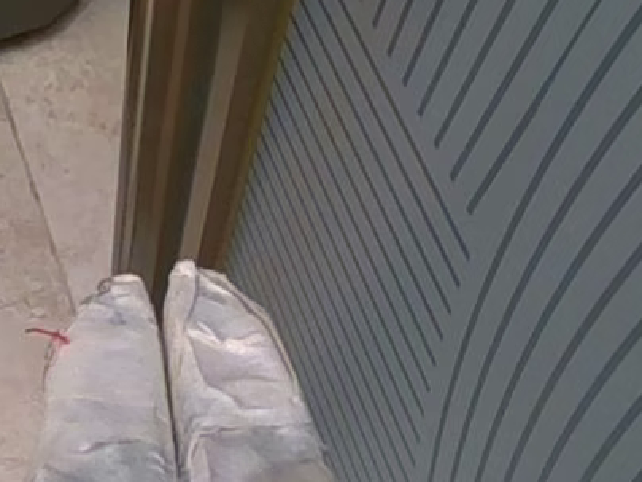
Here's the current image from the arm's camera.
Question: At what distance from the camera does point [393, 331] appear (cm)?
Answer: 36.2 centimeters

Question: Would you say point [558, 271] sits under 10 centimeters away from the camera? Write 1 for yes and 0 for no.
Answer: 0

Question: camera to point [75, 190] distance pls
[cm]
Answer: 78.4 centimeters

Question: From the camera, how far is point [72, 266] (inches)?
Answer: 29.5 inches

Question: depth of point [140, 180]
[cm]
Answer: 32.5 centimeters

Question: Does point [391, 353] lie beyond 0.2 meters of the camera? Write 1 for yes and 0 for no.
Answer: 1

